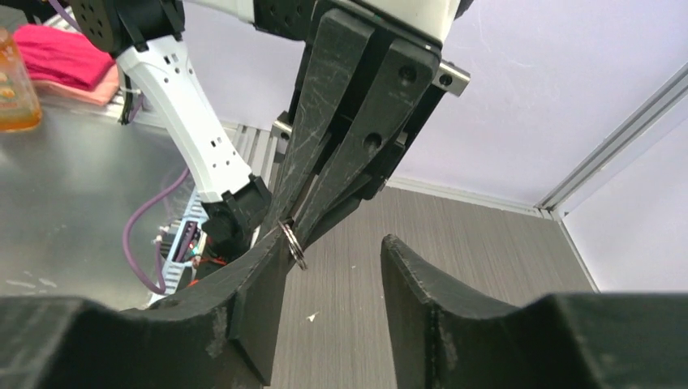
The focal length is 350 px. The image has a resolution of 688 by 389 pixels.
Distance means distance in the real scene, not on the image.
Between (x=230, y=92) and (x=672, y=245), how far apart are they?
89.6 centimetres

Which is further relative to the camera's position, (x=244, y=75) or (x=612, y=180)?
(x=612, y=180)

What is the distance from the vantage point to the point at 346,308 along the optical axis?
55.7cm

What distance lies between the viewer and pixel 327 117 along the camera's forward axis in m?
0.159

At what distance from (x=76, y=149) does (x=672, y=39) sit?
3.530ft

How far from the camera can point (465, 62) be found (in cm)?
65.8

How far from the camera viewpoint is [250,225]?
0.468 m

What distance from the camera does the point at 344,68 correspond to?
0.152 metres

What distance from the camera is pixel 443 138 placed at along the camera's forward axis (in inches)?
31.04

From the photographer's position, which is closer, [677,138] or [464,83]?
[464,83]

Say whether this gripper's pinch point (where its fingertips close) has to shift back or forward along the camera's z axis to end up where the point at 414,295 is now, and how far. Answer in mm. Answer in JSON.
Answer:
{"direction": "back", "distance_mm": 64}

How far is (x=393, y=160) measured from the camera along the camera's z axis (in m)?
0.195

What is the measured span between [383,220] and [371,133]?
55.8cm

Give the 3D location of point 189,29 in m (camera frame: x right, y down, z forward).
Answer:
(-0.267, -0.302, 0.619)

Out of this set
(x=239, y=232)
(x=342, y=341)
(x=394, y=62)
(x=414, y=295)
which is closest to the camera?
(x=414, y=295)

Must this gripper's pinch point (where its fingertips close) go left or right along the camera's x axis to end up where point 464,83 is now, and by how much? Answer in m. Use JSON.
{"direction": "right", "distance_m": 0.060}

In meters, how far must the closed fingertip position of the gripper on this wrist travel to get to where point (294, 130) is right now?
0.055

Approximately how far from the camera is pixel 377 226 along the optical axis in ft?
2.271

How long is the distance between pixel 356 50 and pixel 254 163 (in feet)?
1.940

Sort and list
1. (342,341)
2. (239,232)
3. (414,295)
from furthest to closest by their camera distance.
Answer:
(342,341), (239,232), (414,295)

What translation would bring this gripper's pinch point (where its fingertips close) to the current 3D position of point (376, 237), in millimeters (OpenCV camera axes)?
(72, 55, 522)

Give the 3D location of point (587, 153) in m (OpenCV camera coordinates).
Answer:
(0.582, -0.106, 0.815)

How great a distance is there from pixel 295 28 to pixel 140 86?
247 millimetres

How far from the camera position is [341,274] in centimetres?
59.5

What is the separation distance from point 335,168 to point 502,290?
0.628 metres

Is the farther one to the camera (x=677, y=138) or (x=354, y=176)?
(x=677, y=138)

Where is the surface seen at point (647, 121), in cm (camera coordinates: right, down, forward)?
(63.9, -16.2, 72.0)
